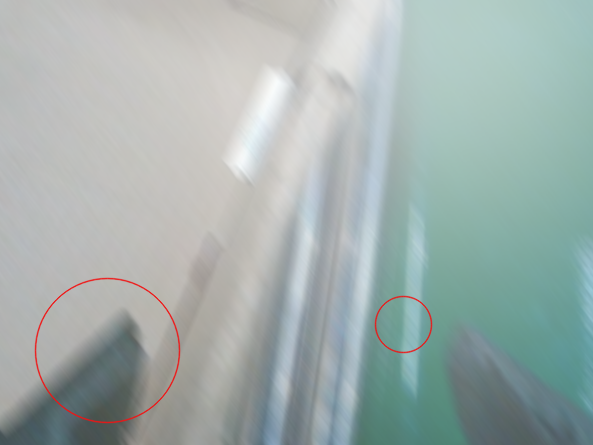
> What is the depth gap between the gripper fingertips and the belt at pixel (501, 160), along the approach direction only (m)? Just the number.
0.236
